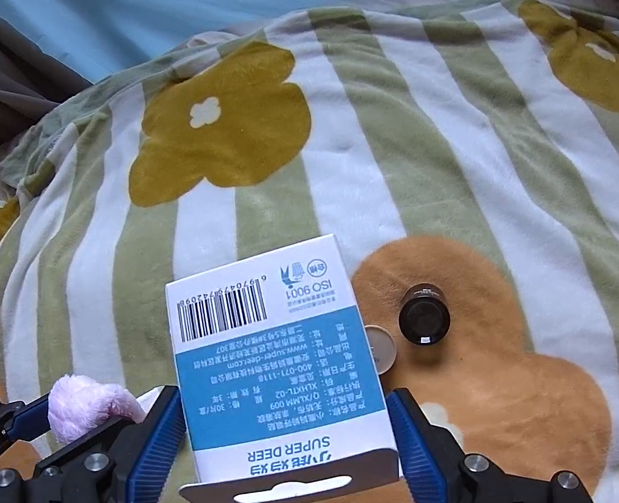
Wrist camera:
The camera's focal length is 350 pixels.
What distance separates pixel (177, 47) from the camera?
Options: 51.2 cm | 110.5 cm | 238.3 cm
51.2 cm
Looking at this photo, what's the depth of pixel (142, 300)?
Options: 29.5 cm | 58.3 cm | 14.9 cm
29.5 cm
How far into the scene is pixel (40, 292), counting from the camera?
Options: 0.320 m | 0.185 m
0.320 m
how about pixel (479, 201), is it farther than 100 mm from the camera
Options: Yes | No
Yes
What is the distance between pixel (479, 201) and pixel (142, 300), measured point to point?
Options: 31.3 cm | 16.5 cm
31.3 cm
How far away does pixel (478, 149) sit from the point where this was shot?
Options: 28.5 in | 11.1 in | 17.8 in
11.1 in
